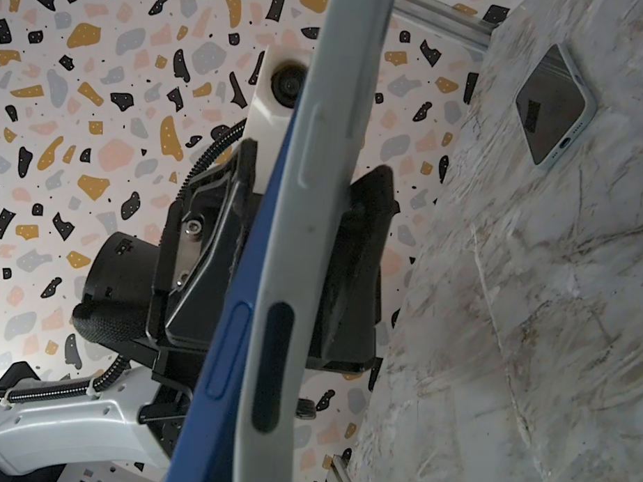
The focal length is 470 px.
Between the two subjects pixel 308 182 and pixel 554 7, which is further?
pixel 554 7

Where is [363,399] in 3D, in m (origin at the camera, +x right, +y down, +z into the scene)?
(0.063, 0.250, 0.803)

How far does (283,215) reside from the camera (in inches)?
3.59

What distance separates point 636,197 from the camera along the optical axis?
37.4 centimetres

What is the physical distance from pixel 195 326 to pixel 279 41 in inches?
29.87

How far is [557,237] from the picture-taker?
44.5 cm

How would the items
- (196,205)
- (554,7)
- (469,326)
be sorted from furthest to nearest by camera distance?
(554,7) > (469,326) > (196,205)

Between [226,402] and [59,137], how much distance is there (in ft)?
2.770

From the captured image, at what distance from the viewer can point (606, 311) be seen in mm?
359

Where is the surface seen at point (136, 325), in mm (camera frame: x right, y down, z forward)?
(-108, 46, 257)

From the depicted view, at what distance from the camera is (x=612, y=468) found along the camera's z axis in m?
0.304

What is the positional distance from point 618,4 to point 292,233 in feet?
1.774

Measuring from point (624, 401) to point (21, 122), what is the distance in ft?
2.939

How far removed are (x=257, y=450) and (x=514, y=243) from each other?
47.7cm

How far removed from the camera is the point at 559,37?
1.925ft

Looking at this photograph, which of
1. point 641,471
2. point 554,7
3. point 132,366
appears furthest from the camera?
point 554,7

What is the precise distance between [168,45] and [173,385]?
691 mm

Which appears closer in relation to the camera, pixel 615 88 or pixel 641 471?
pixel 641 471

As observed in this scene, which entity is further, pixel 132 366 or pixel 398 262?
pixel 398 262

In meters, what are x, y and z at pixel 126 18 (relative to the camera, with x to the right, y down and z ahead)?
(-0.354, -0.373, 0.802)

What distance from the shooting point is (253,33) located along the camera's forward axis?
830 mm

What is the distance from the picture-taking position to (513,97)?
2.129 feet

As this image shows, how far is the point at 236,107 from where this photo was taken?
820 millimetres
